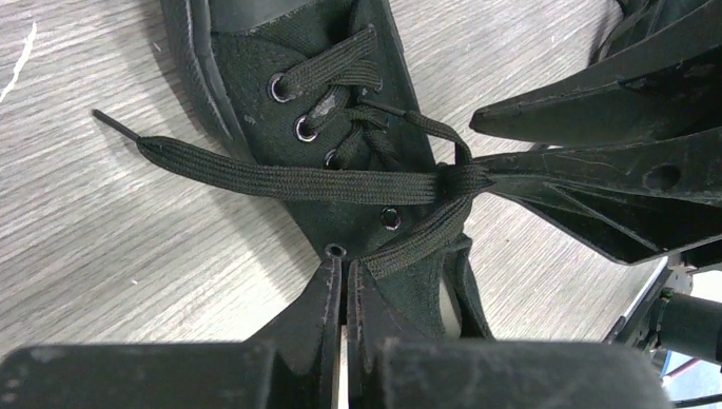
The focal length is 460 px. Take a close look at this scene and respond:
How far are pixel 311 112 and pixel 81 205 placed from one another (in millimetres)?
84

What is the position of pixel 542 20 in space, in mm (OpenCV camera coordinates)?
(122, -124, 311)

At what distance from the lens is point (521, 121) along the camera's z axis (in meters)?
0.19

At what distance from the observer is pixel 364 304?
10.4 centimetres

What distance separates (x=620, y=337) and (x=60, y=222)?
0.49m

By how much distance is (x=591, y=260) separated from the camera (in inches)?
15.83

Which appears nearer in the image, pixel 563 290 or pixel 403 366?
pixel 403 366

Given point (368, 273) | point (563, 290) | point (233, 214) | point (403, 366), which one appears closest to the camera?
point (403, 366)

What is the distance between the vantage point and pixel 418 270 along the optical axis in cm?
17.6

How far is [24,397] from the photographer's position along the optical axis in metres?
0.03

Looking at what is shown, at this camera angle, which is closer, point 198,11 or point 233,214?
point 198,11

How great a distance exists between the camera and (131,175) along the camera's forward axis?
161 mm

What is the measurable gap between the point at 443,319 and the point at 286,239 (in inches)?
3.08

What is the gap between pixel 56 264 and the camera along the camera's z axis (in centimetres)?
14.9

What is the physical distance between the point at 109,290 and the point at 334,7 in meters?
0.13

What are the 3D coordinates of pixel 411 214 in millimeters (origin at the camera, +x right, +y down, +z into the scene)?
(19, 4, 172)

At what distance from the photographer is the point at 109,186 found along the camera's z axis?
15.6 centimetres

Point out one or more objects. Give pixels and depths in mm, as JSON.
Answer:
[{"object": "knot", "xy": [453, 180], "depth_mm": 167}]
